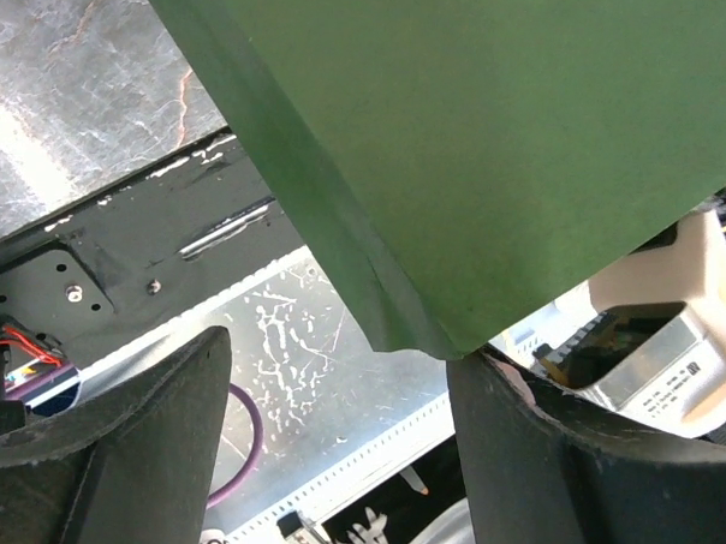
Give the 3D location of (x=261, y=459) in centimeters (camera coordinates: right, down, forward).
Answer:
(-11.3, 20.7, 57.0)

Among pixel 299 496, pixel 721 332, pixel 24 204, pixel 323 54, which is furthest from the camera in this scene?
pixel 299 496

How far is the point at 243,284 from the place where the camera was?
16.41 inches

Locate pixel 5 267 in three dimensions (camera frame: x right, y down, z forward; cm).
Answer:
(-22.2, -0.3, 31.2)

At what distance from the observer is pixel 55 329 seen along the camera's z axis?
0.350 metres

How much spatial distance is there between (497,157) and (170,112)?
0.265 metres

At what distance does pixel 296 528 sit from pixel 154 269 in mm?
478

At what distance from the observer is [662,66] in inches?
4.35

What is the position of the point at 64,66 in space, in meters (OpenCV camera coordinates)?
(-0.162, -0.111, 0.272)

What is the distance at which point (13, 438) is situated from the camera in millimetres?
73

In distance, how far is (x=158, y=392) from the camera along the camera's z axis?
93 mm

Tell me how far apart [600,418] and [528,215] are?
44 millimetres

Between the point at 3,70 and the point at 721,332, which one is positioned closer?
the point at 721,332

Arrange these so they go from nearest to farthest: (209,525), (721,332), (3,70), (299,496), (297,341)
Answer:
(721,332) < (3,70) < (297,341) < (209,525) < (299,496)

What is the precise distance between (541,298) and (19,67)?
11.30 inches

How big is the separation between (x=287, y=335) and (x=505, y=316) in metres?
0.381

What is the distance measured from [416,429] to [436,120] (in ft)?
2.167

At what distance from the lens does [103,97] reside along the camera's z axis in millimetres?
291

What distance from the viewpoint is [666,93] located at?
4.36 inches

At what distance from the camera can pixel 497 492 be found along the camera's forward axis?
0.333ft

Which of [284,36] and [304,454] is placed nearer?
[284,36]

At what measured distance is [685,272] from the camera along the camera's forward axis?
5.88 inches

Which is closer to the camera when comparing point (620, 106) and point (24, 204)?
point (620, 106)
